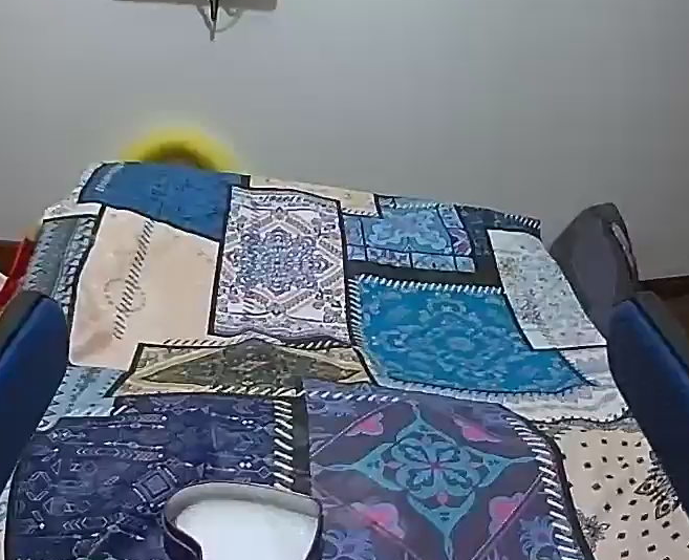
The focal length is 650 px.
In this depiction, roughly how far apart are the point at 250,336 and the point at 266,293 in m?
0.107

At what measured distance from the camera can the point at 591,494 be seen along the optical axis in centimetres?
46.4

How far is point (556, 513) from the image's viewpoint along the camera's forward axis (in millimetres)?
453

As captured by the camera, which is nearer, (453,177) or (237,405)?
(237,405)

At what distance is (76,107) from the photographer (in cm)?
149.4

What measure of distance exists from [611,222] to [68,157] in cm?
150.0

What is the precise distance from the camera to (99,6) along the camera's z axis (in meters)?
1.393

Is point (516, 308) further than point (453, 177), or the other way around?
point (453, 177)

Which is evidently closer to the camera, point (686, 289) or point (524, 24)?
point (524, 24)

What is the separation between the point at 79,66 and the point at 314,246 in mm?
951

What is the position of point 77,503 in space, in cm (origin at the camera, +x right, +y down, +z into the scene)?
(-17.9, 16.5, 40.3)

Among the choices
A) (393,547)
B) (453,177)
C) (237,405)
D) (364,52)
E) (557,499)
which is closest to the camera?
(393,547)

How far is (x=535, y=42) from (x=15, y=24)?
137.7 cm

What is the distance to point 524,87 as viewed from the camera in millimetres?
1645

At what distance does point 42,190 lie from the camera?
5.163 ft

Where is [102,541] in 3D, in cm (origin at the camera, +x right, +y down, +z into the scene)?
(-15.0, 17.7, 37.2)

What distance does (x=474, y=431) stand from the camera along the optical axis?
525mm

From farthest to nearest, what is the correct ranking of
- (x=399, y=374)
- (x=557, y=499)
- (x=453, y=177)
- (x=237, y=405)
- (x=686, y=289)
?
(x=686, y=289), (x=453, y=177), (x=399, y=374), (x=237, y=405), (x=557, y=499)

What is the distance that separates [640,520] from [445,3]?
1.400 m

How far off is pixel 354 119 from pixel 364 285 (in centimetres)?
86.1

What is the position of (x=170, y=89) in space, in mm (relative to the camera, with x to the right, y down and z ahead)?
(-437, -462, 1513)

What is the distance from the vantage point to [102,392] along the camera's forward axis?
0.526 metres

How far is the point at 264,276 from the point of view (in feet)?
2.771
